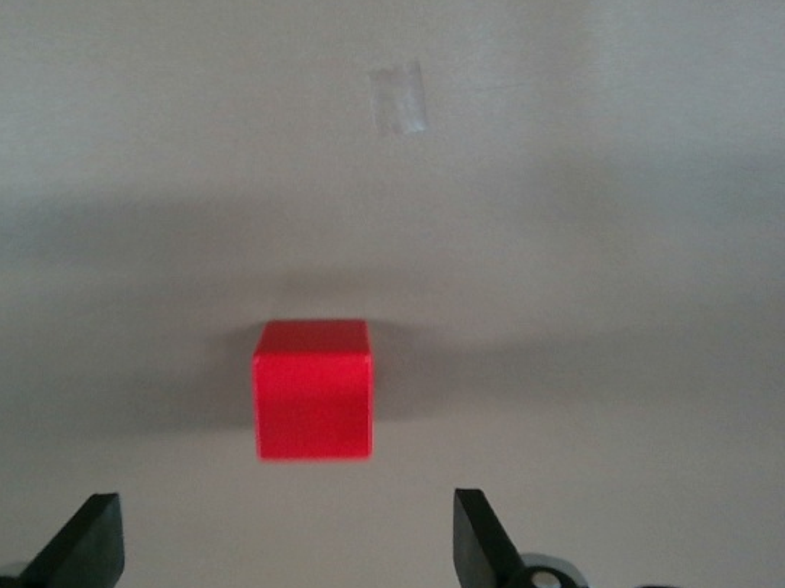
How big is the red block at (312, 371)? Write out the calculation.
Actual size ≈ 6.3 cm
Opposite edges: (312, 320), (312, 458)
Size in pixels = 458 - 320 = 138 px
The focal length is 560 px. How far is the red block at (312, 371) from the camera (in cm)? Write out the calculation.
Depth = focal length × actual size / size in pixels = 560 × 6.3 / 138 = 25.6 cm
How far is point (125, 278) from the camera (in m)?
0.271
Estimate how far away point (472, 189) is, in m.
0.260
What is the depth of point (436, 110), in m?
0.252
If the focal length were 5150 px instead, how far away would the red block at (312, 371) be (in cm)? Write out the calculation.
Depth = focal length × actual size / size in pixels = 5150 × 6.3 / 138 = 235.1 cm
